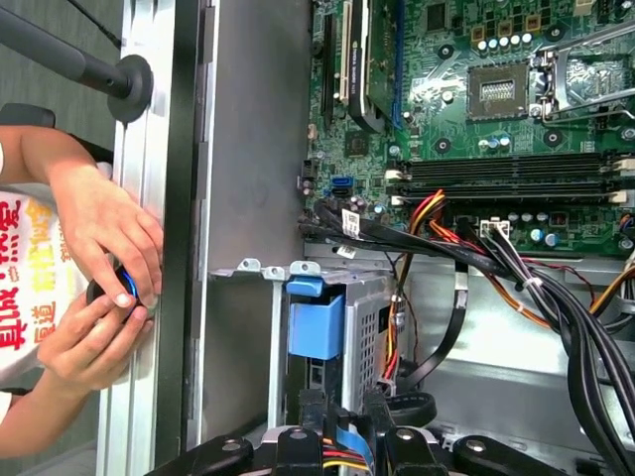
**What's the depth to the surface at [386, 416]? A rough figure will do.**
about 126 millimeters

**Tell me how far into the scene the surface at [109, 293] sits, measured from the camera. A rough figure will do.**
about 402 millimeters

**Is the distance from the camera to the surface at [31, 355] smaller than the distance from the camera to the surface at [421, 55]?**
no

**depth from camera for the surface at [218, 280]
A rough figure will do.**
about 257 millimeters

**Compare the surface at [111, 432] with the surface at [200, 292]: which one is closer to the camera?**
the surface at [200, 292]

